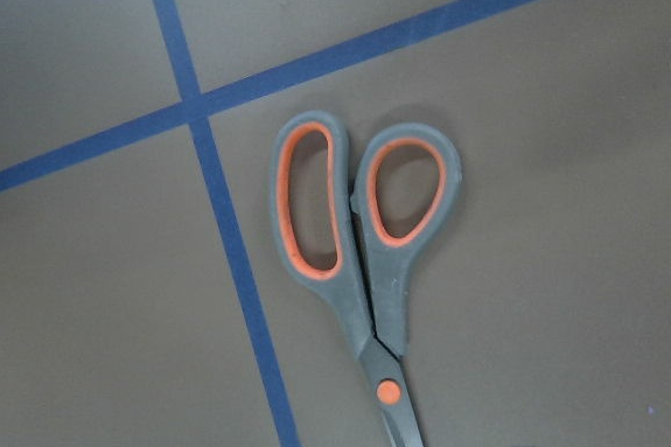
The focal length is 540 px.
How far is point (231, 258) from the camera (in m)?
0.25
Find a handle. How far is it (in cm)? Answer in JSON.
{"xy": [337, 285], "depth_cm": 22.5}
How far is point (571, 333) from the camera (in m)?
0.21
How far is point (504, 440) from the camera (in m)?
0.23
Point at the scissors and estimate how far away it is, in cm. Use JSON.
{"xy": [369, 300], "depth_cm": 23.1}
